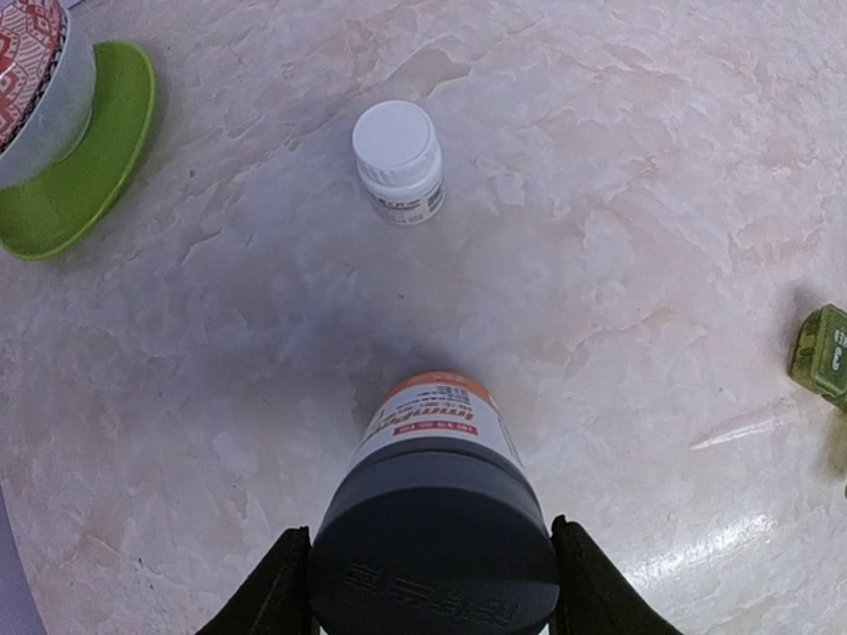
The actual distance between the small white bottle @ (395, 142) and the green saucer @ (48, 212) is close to 24 centimeters.
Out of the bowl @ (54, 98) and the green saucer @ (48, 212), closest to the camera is the bowl.
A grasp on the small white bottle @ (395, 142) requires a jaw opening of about 3 centimeters.
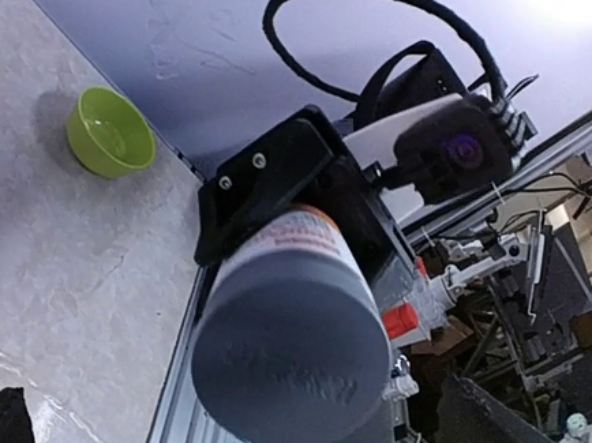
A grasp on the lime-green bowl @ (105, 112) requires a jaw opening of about 11 centimeters.
